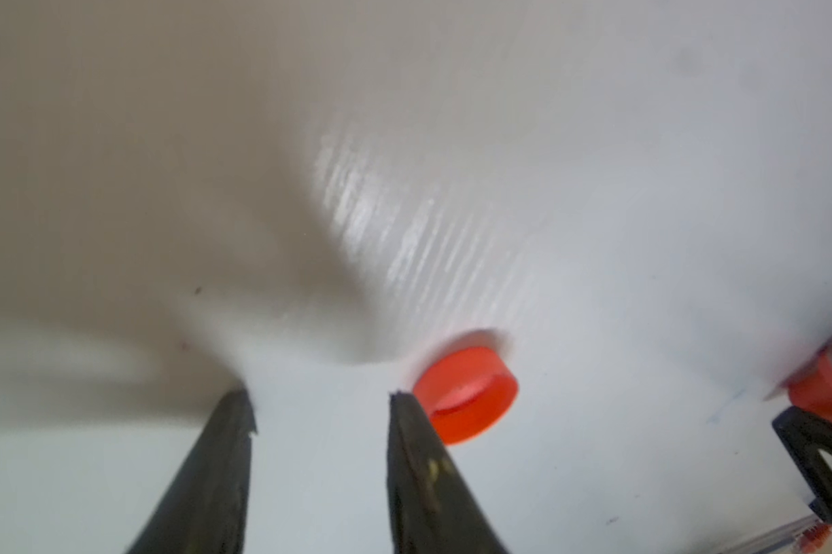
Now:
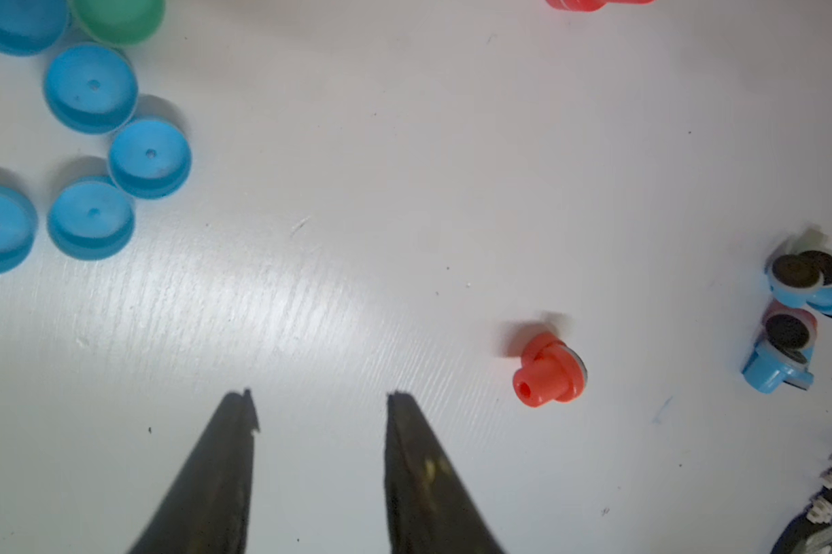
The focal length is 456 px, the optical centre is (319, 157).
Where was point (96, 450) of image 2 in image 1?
out of view
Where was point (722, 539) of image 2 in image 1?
[770, 495]
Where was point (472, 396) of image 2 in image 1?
[342, 479]
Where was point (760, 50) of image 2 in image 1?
out of view
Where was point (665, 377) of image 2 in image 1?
[743, 368]
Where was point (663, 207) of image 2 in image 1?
out of view
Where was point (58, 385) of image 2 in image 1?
out of view
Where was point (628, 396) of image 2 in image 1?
[670, 405]
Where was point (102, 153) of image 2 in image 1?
out of view
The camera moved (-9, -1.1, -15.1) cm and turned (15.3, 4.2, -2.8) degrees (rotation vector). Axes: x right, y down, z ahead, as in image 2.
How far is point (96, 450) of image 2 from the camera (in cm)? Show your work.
Same point in image 1: out of view, so can't triangulate
Depth by eye: about 18.0 cm
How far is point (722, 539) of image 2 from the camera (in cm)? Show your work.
Same point in image 1: (770, 495)
Lens distortion: small, but non-square pixels can throw off triangulation
Depth by eye: about 42.9 cm
